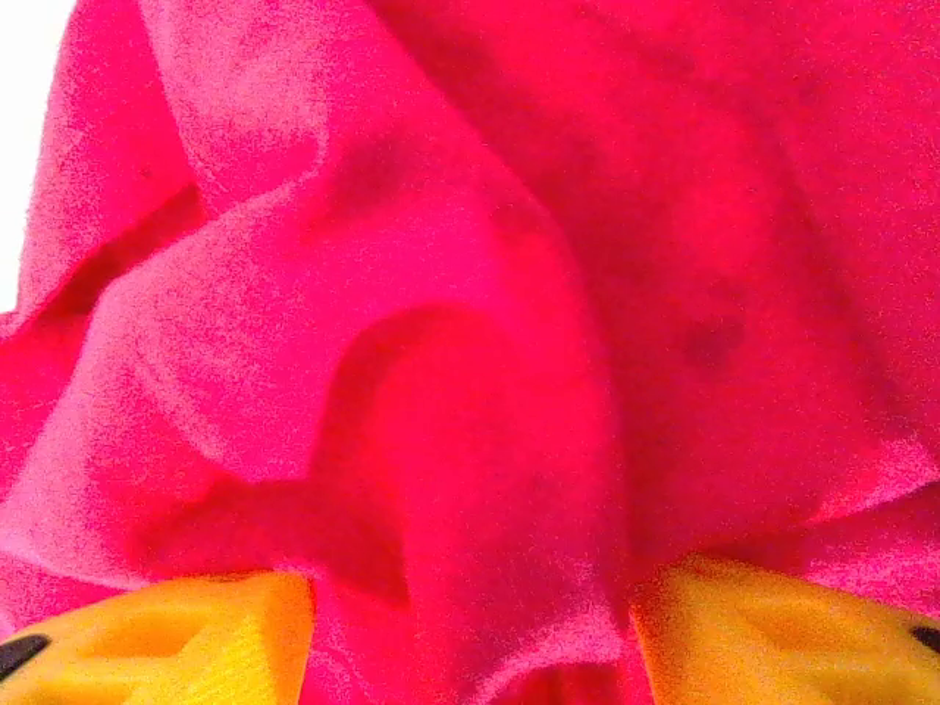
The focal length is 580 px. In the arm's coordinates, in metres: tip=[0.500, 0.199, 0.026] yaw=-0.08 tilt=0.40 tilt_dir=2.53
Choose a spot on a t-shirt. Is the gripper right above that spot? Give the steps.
T-shirt: at (486, 294)
Going straight down, the gripper lands at: (472, 572)
Offset right in the picture ~ 0.005 m
Offset up in the picture ~ 0.047 m
Picture right, in the arm's axes = (cos(yaw), sin(yaw)) = (cos(-0.08), sin(-0.08)) = (0.997, -0.080)
Picture up, in the arm's axes = (-sin(yaw), cos(yaw)) = (0.080, 0.997)
Move = offset right * picture right + offset up * picture up = 0.005 * (0.997, -0.080) + 0.047 * (0.080, 0.997) = (0.009, 0.046) m
Goal = tip + move = (0.500, 0.199) + (0.009, 0.046) = (0.509, 0.245) m
Distance to move = sqrt(0.009**2 + 0.046**2) = 0.047 m
Lined up (within 0.02 m)? 0.047 >= 0.02, so no
